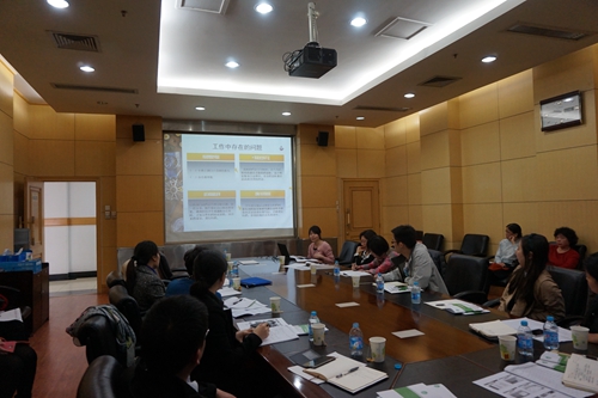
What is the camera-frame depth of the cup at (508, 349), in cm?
182.8
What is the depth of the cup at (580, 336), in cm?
193.4
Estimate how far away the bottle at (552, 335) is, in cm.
195.0
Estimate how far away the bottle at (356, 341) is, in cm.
196.5
